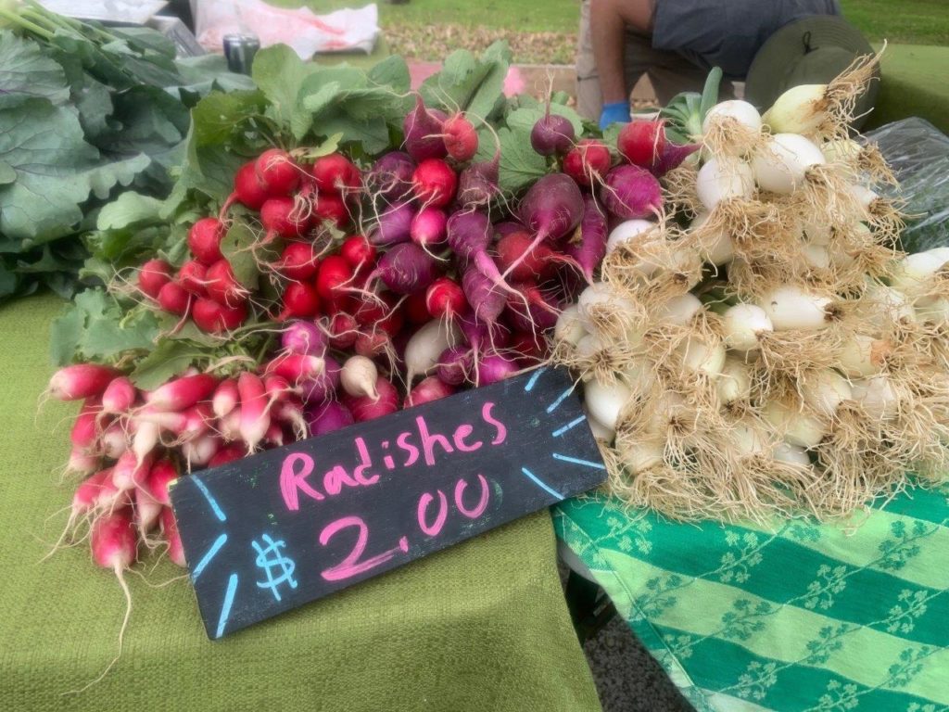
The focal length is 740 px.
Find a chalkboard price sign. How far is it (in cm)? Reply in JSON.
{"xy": [380, 493], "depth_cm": 51.9}
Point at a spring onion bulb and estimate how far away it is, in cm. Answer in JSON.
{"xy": [796, 309], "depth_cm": 55.0}
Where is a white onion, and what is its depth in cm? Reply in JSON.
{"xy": [785, 162], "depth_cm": 52.1}
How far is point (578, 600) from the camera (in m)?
0.719
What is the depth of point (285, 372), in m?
0.530
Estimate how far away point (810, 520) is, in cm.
54.5
